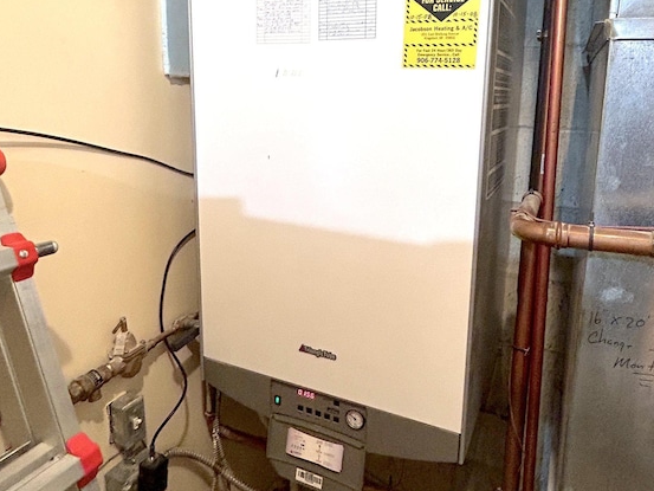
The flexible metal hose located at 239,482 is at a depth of 46.1 inches.
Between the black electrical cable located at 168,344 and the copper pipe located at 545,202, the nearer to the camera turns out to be the copper pipe.
